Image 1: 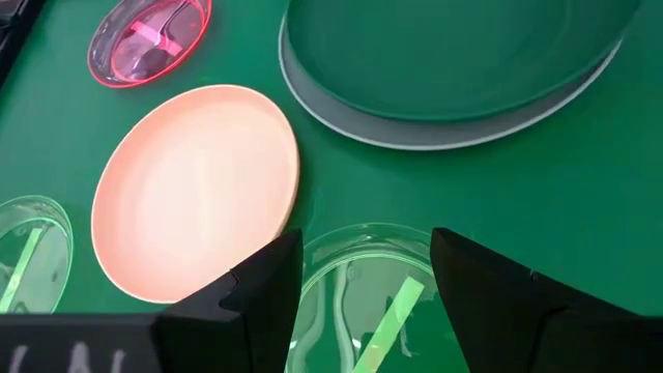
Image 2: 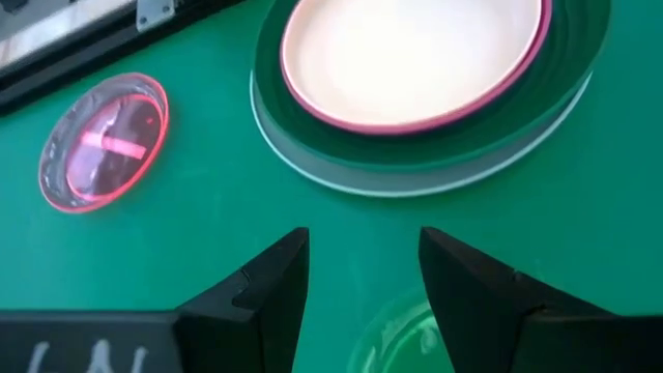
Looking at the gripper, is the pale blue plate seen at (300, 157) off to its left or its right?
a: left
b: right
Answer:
a
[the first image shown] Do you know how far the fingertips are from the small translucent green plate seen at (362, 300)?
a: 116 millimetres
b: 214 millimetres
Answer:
a
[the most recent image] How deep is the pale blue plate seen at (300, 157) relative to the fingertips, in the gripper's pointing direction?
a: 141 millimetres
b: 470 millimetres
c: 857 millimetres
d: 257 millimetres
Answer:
a
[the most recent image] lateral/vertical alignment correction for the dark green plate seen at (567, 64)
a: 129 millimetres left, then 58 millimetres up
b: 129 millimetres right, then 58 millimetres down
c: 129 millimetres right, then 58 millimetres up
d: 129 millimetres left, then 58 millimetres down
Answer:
c
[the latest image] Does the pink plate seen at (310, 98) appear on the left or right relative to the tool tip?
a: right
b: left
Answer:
b
